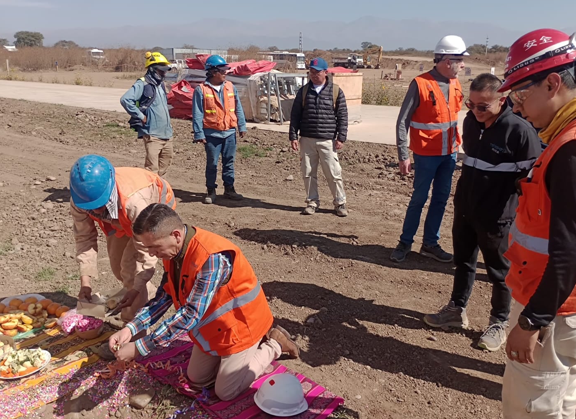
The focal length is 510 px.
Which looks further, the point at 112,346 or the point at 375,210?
the point at 375,210

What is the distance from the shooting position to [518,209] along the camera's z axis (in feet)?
7.08

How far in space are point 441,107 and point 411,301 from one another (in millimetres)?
1922

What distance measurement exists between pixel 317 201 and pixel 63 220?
3.43 meters

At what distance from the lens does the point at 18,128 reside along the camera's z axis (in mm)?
13313

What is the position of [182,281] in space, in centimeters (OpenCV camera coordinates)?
(-61, 41, 297)

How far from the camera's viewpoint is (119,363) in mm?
3355

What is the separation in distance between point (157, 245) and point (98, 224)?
135cm

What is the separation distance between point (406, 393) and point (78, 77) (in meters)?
30.3

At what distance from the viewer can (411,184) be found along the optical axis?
7.94 metres

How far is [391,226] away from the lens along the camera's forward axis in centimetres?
652

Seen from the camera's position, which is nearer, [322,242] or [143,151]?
[322,242]

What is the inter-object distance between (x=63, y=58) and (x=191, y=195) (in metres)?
44.5

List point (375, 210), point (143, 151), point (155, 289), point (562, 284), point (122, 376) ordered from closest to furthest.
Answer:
point (562, 284), point (122, 376), point (155, 289), point (375, 210), point (143, 151)

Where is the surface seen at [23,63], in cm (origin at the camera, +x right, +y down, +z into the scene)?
(-2258, -1247, 4409)

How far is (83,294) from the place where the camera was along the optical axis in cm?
382

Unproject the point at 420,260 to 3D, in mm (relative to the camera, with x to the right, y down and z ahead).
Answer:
(1417, 547, 5485)

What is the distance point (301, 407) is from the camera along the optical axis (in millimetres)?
3148

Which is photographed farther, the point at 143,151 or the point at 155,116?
the point at 143,151

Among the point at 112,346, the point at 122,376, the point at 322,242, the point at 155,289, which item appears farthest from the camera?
the point at 322,242

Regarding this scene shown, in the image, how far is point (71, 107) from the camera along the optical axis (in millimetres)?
16253

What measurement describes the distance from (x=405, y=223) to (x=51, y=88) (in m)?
23.1

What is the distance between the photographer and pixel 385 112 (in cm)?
1545
